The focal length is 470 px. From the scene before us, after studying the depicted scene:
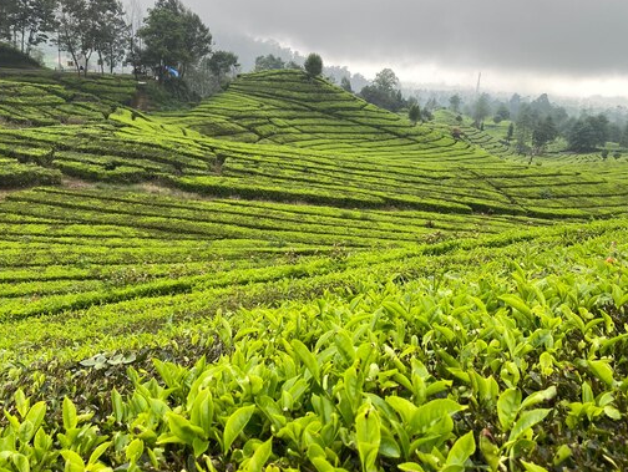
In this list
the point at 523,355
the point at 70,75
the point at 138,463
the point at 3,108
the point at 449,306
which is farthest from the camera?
the point at 70,75

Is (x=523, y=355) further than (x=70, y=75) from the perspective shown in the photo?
No

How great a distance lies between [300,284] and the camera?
12513 mm

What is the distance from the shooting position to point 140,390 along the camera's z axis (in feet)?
8.62

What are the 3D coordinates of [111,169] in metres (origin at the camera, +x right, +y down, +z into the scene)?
(-13.52, -4.42, 30.25)

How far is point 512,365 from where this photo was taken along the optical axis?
8.56ft

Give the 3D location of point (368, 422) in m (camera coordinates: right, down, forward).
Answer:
(0.22, 0.77, 1.97)

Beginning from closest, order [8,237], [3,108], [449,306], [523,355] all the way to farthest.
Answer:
1. [523,355]
2. [449,306]
3. [8,237]
4. [3,108]

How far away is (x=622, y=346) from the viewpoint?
3.02 meters

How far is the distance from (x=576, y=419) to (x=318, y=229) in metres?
23.9

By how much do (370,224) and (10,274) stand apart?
62.0 feet

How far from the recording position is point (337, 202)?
3264cm

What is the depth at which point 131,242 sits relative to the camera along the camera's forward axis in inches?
839

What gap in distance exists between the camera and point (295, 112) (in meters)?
67.3

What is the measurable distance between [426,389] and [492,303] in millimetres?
1828

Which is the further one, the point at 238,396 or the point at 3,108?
the point at 3,108

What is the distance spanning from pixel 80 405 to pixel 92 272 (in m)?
16.0

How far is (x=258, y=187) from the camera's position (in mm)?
31576

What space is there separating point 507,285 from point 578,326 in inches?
44.8

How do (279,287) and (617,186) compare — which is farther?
(617,186)

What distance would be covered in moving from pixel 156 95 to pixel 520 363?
7009 cm

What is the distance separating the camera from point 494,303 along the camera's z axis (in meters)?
4.01

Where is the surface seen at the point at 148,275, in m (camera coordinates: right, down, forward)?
(-5.99, 1.43, 16.67)
